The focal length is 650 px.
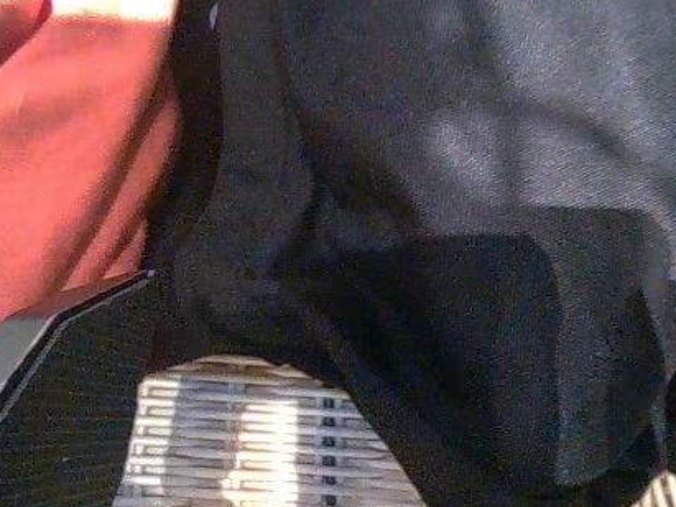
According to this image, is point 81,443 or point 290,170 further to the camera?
point 290,170

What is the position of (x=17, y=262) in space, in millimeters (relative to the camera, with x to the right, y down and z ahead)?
(-61, 2, 127)

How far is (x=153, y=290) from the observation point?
0.347ft

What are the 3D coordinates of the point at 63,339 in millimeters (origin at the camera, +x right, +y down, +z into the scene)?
(-33, 10, 80)

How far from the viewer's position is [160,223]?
0.514 ft

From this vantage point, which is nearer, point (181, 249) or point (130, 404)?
point (130, 404)

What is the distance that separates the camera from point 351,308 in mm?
137

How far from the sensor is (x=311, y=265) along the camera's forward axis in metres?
0.141

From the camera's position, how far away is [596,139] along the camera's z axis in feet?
0.383

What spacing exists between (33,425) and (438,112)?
8.6 centimetres

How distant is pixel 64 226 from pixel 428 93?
0.255 ft

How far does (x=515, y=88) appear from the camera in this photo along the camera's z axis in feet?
0.393

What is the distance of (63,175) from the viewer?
134mm

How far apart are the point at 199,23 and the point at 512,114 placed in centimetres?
8.3

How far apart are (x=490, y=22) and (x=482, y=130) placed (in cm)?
2.2

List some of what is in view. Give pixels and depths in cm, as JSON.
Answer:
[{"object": "black garment", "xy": [466, 157], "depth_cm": 12.1}]

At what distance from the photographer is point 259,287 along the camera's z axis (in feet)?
0.470

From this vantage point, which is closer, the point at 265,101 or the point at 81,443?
the point at 81,443
